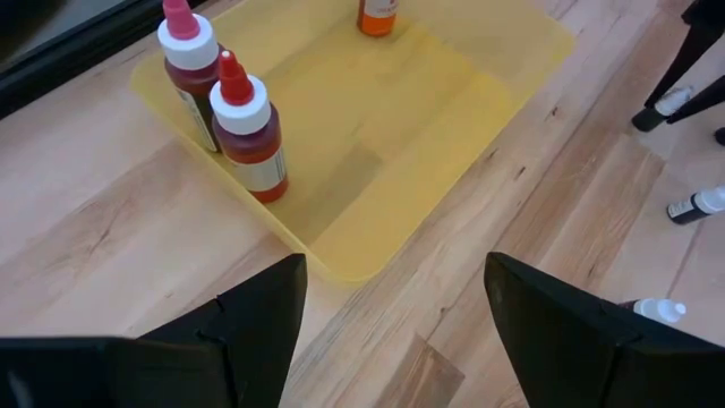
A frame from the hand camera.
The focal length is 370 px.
Horizontally in the image, which side of the red bottle at (187, 39) is the gripper on?
Right
left or right: which way must the red-capped bottle at (245, 122) be moved to line up with the gripper?
Right
The direction from the red-capped bottle at (245, 122) to the red bottle at (187, 39) in the image: down or up?
Up
